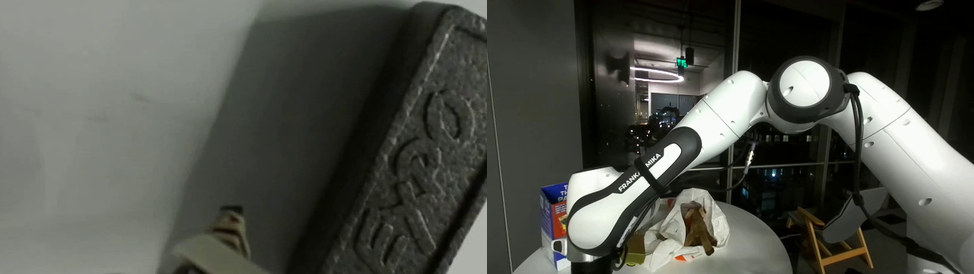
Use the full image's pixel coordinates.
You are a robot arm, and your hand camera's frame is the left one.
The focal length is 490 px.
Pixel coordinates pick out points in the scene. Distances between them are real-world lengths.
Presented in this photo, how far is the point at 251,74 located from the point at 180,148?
3.9 centimetres

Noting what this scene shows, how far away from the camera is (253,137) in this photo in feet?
0.62

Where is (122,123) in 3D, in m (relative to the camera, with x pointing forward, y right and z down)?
(0.184, -0.044, -0.005)

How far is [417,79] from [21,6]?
0.13m

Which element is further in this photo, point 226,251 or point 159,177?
point 159,177

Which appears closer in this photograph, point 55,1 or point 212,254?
point 212,254

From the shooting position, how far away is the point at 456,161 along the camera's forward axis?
0.17 meters

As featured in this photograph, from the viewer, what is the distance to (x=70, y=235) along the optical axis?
195 millimetres

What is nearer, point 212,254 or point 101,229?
point 212,254

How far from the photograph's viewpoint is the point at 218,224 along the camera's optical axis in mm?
137

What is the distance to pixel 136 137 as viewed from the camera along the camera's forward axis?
18.6cm

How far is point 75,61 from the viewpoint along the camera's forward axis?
0.578 feet

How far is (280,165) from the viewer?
19.5 centimetres

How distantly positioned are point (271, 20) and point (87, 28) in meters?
0.06

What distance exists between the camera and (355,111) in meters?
0.19

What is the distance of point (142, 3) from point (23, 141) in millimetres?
65

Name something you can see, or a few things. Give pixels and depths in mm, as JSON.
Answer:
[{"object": "dark grey EXPO eraser", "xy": [429, 179], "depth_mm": 168}]

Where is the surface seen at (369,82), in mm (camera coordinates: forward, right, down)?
(188, 49, -21)
